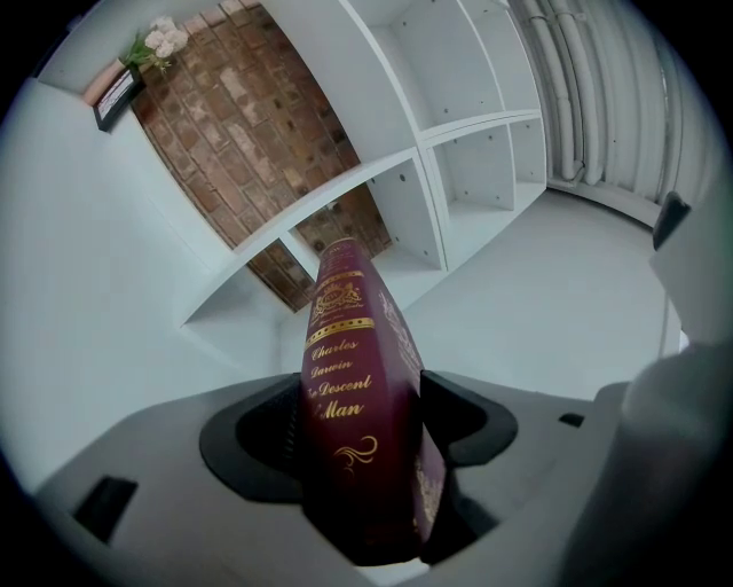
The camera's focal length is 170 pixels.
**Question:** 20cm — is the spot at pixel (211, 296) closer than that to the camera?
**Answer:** no

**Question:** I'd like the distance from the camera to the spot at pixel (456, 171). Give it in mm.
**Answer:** Depth: 494mm.

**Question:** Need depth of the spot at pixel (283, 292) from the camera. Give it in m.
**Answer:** It's 0.588m away.

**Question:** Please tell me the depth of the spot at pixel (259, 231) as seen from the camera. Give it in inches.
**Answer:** Estimated at 12.9in.

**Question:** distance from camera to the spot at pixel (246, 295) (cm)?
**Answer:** About 44.7cm from the camera.

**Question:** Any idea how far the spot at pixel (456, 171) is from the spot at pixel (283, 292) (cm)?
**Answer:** approx 75.1cm

